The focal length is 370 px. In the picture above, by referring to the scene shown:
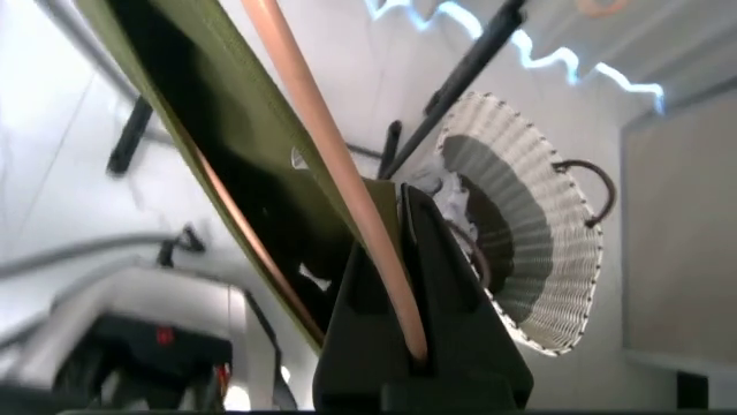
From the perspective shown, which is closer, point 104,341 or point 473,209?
point 104,341

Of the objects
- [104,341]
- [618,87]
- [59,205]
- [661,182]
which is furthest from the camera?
[618,87]

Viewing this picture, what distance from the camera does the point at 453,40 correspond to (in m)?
1.295

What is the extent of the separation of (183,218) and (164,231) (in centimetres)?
6.0

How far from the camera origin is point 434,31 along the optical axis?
1288 mm

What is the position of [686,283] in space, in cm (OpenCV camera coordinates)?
(92.1, 21.4, 105.6)

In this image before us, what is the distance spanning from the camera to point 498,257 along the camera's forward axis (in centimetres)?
104.5

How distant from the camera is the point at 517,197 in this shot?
92.9cm

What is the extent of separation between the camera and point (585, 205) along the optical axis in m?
0.748

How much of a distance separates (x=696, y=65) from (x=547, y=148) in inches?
37.63

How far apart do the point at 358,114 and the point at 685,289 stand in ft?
3.564

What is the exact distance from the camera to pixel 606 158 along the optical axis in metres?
1.331

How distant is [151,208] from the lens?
1019 millimetres

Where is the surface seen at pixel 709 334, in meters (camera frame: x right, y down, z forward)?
(0.916, 0.337, 0.981)

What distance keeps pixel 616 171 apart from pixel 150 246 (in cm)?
153.8

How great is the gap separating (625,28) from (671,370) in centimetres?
109.7

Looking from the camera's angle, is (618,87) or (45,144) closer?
(45,144)

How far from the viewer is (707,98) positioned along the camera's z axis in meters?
1.131

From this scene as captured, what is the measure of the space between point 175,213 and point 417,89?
0.836 m

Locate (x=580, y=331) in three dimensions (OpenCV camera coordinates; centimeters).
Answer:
(40.5, 23.2, 69.7)

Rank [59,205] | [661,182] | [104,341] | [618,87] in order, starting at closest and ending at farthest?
[104,341] < [59,205] < [661,182] < [618,87]

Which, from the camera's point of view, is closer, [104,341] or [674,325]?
[104,341]

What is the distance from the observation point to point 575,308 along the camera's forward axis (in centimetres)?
73.1
